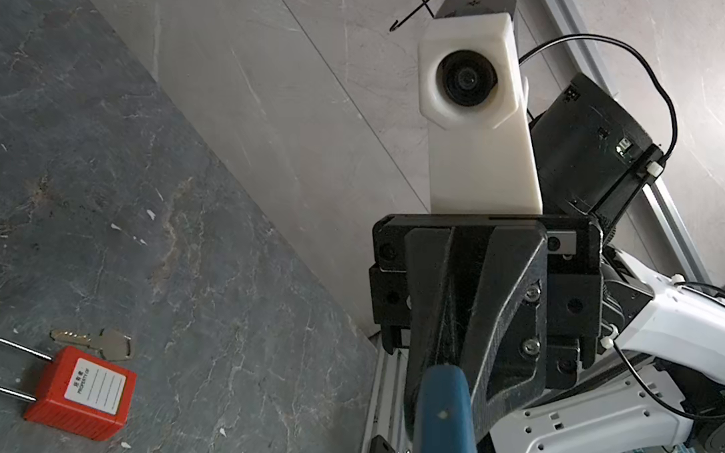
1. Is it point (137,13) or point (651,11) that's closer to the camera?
point (651,11)
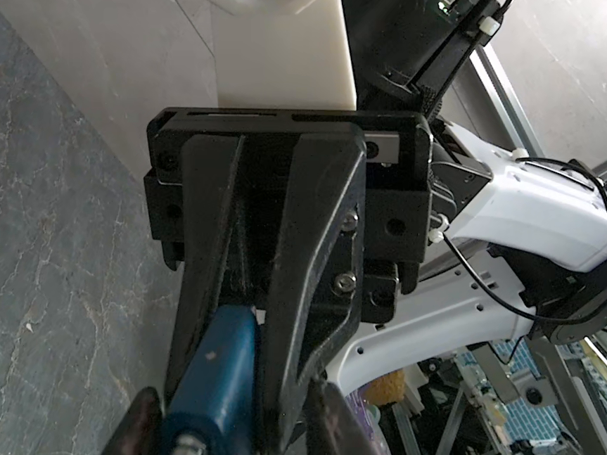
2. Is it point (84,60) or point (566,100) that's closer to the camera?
point (84,60)
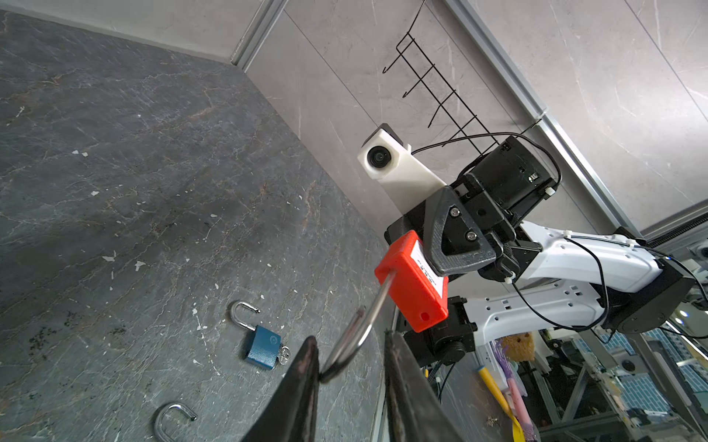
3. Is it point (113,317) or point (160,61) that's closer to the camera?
point (113,317)
